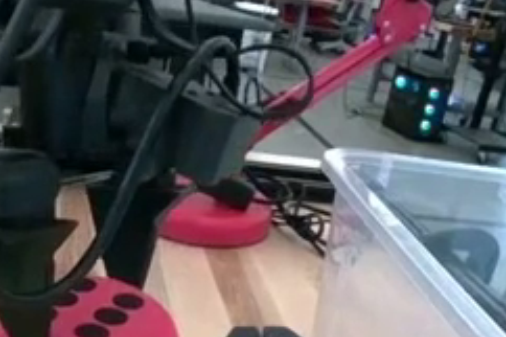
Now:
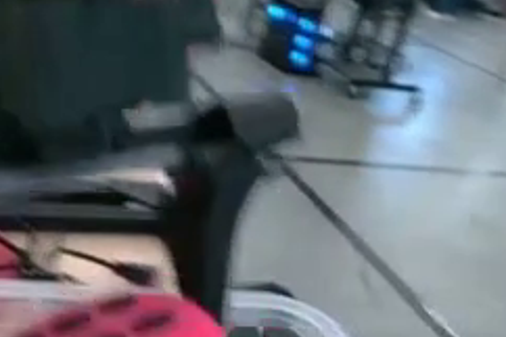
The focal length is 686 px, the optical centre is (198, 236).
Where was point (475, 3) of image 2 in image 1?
out of view
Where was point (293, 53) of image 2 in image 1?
[420, 121]
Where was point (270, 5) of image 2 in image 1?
[396, 75]
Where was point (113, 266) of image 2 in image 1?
hidden
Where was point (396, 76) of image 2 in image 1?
out of view
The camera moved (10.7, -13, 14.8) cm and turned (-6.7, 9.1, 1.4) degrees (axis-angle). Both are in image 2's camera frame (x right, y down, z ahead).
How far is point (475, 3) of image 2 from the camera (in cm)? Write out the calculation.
Same point in image 1: out of view, so can't triangulate
Depth: about 572.9 cm
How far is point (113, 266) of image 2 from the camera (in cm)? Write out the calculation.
Same point in image 1: hidden, so can't triangulate
Depth: about 58.2 cm
